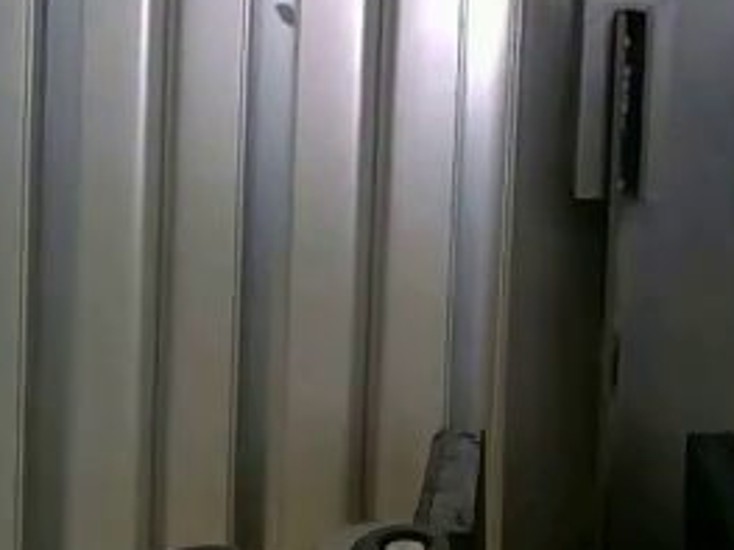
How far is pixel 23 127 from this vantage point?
0.211m

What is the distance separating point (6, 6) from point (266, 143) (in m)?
0.054

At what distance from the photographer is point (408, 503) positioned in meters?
0.214

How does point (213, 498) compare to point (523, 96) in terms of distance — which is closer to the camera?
point (523, 96)

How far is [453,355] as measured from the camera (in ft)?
0.688

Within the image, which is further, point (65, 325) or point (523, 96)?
point (65, 325)

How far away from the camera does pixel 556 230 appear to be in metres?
0.198

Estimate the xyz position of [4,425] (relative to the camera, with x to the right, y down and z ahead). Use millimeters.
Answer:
(-67, 27, 220)

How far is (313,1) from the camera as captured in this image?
0.659 ft

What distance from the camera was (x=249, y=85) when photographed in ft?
0.676

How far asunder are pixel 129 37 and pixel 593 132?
8.9 cm

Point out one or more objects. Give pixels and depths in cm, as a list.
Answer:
- ram [607, 283]: 19.3 cm
- ribbed aluminium desk [166, 146]: 20.9 cm

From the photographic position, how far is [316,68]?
0.203 meters

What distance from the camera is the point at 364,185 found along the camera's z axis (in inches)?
8.10

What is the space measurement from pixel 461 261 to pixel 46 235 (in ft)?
0.257

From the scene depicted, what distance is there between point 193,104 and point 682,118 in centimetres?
9.0

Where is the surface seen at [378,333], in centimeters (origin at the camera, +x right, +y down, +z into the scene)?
(0.3, 1.1, 21.0)
